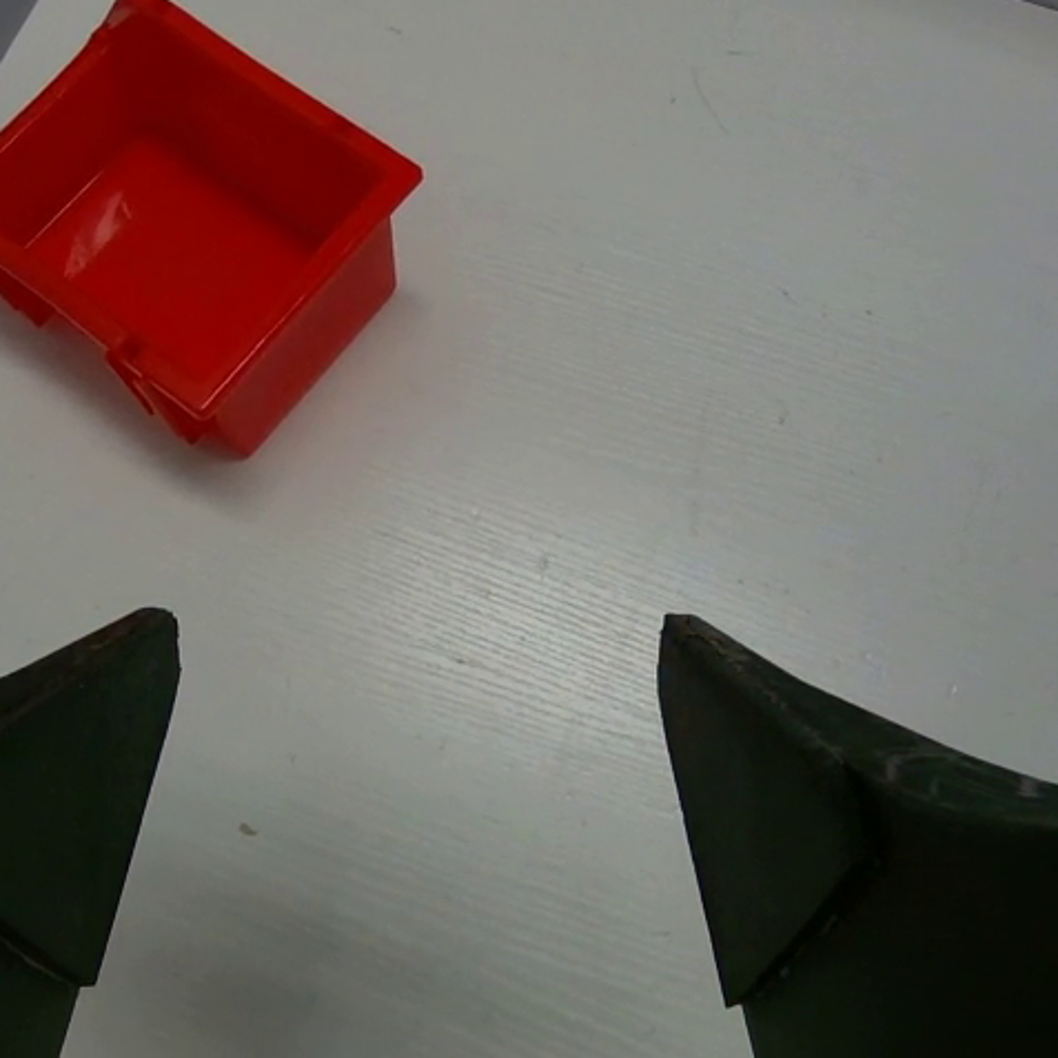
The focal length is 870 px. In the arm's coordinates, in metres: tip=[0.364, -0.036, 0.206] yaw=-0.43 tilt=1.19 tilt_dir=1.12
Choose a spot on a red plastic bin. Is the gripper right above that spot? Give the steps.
Red plastic bin: at (178, 205)
Where the gripper would land: (407, 731)
Error right in the picture ≈ -0.106 m
Error up in the picture ≈ 0.231 m
Picture right, in the arm's axes = (cos(yaw), sin(yaw)) = (cos(-0.43), sin(-0.43)) = (0.909, -0.417)
Picture up, in the arm's axes = (-sin(yaw), cos(yaw)) = (0.417, 0.909)
Move = error right * picture right + error up * picture up = -0.106 * (0.909, -0.417) + 0.231 * (0.417, 0.909) = (0.000, 0.254) m
Goal = tip + move = (0.364, -0.036) + (0.000, 0.254) = (0.364, 0.218) m
Length of the move = sqrt(0.000^2 + 0.254^2) = 0.254 m
Lined up (within 0.02 m)? 0.254 >= 0.02, so no
